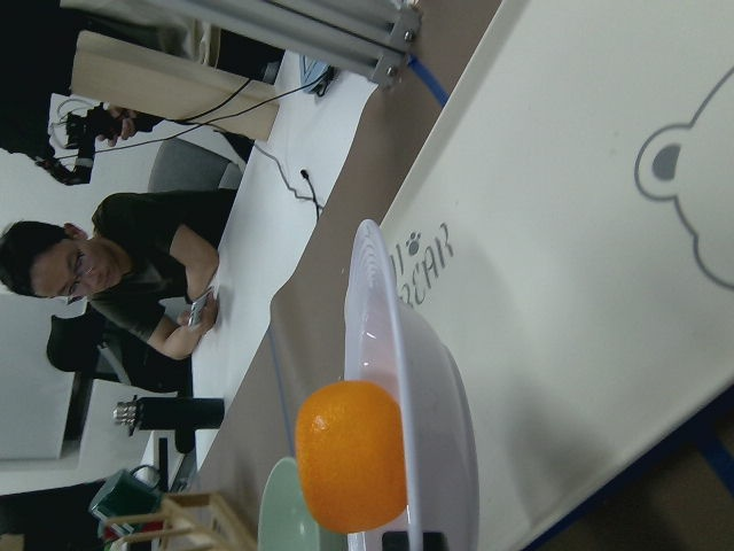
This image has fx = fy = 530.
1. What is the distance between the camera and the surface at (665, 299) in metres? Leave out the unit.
0.245
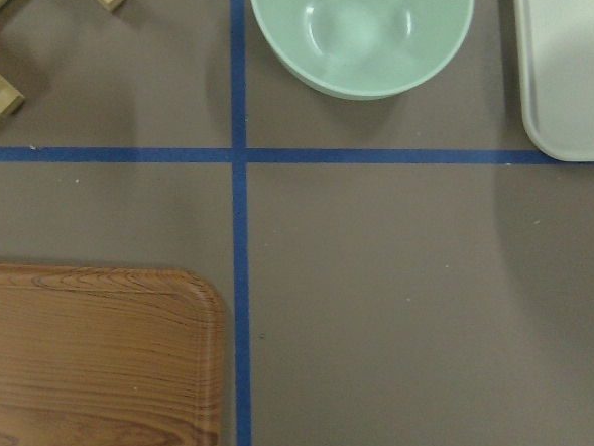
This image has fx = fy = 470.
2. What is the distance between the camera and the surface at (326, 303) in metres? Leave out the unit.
0.321
